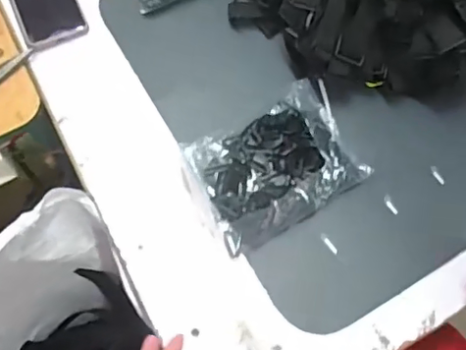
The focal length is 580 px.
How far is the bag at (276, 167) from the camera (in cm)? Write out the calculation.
Opposite edges: (201, 207), (337, 129)
Actual size ≈ 17.1 cm
Size in pixels = √((337 - 201)² + (207 - 129)²) = 157 px
Distance from the camera = focal length × actual size / size in pixels = 580 × 17.1 / 157 = 63.2 cm
